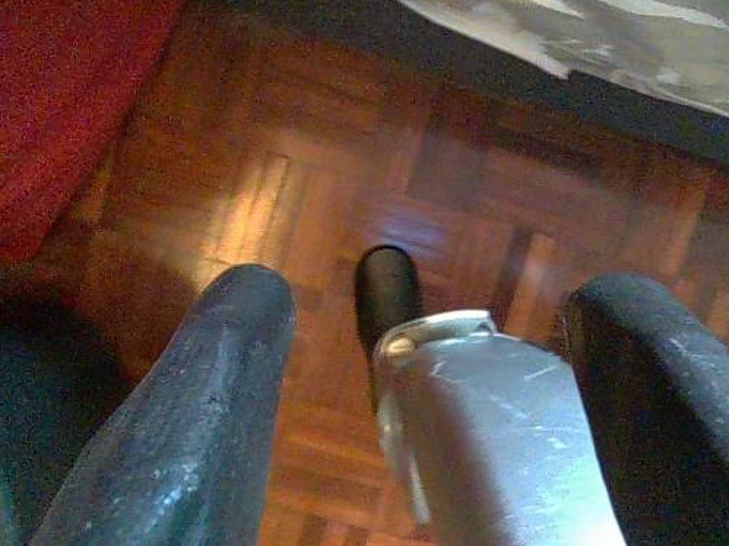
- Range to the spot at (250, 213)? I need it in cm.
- 65.6 cm
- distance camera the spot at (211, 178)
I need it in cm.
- 65.2 cm
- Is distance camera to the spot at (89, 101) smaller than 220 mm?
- No
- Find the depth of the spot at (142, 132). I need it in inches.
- 25.4 in
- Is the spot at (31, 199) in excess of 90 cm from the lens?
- No
